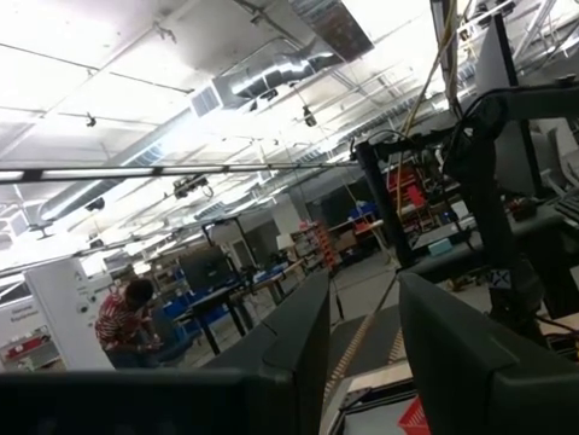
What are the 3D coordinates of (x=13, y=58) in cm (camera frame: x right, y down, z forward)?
(-190.6, -110.4, 292.2)

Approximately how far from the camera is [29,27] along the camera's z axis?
2721 mm

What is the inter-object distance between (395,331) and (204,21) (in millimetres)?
2929

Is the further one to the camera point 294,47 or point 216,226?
point 216,226

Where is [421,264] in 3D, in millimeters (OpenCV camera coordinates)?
(368, 129, 1051)

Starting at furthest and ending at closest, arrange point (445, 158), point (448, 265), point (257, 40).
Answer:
point (257, 40)
point (448, 265)
point (445, 158)

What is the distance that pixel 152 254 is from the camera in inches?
207.08

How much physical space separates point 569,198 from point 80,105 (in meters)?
3.80

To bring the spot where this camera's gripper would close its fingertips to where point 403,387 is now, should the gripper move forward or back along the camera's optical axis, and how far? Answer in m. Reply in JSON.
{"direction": "forward", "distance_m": 0.650}

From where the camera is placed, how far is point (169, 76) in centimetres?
369.3

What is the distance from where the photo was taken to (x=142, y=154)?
4.36 meters

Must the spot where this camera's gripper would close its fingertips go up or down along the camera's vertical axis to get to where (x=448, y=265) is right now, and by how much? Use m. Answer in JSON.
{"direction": "down", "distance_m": 0.106}

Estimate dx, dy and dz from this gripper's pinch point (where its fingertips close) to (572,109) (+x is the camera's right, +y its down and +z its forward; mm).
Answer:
(310, -147, 316)

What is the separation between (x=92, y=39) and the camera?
2.98 m

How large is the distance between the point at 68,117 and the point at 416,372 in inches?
168.44

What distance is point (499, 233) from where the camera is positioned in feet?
1.87

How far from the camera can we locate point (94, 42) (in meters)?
3.03

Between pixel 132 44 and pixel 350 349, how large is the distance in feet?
9.79

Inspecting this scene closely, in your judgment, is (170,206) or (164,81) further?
(170,206)

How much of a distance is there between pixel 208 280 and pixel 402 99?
3237 millimetres

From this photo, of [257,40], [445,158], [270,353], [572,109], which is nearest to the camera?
[270,353]

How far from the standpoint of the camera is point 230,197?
17.808 ft

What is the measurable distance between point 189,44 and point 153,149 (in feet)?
4.58

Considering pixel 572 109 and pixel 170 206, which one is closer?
pixel 572 109

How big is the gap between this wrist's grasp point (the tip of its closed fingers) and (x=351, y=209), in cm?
529.8

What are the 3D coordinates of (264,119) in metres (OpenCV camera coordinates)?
(-0.295, -1.235, 4.983)

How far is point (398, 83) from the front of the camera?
15.888 ft
